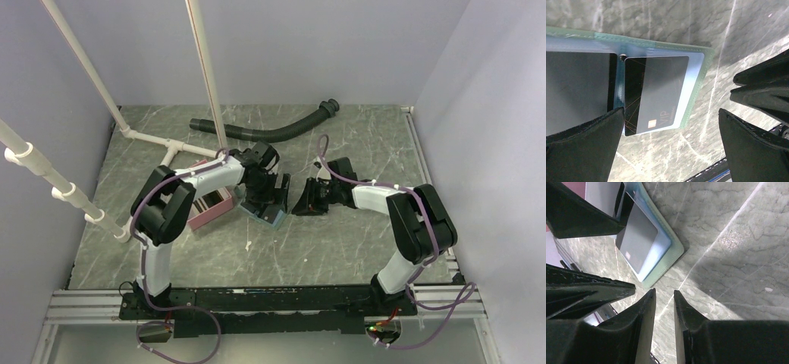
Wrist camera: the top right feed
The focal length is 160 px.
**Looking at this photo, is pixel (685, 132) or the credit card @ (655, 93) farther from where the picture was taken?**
pixel (685, 132)

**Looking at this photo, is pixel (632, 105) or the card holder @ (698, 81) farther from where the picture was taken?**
the card holder @ (698, 81)

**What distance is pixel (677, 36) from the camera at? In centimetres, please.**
13.7 cm

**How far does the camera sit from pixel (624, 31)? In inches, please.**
4.8 in

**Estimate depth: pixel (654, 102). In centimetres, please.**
16.0 cm

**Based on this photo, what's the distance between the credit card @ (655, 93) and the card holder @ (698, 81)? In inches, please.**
2.0 in

